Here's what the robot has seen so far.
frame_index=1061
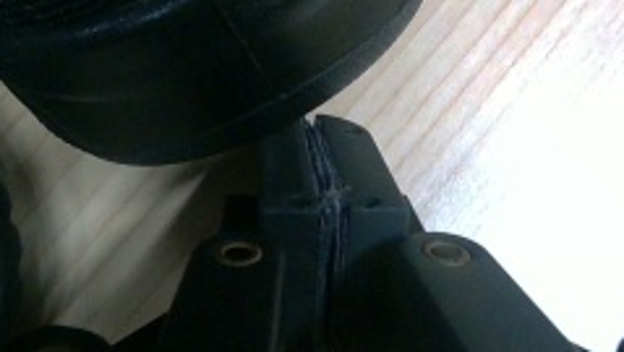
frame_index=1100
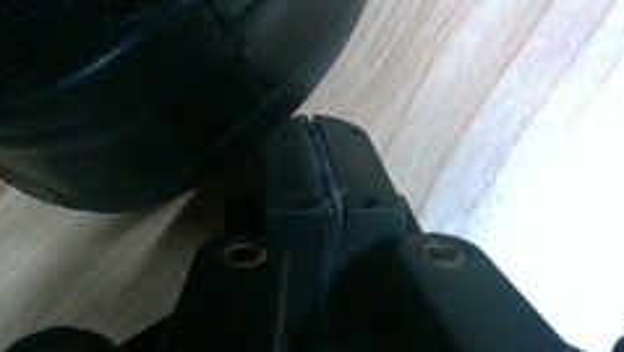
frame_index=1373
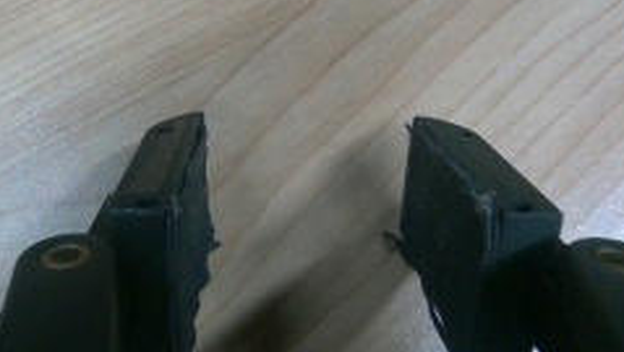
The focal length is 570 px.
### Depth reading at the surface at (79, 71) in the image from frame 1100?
Approx. 6.6 centimeters.

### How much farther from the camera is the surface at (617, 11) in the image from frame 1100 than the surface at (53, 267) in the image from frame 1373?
5.5 centimeters.

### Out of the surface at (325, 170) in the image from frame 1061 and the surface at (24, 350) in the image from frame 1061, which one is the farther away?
The surface at (325, 170) in the image from frame 1061.

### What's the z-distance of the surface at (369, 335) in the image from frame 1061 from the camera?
Approx. 8.2 centimeters.

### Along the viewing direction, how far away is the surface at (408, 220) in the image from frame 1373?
Approx. 10.4 centimeters.

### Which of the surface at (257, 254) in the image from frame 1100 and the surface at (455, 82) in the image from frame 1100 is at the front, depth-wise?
The surface at (257, 254) in the image from frame 1100.

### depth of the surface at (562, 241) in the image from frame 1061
Approx. 11.3 centimeters.

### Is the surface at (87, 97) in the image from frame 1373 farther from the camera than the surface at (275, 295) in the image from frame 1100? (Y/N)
Y.

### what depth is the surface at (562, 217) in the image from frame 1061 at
Approx. 11.4 centimeters.

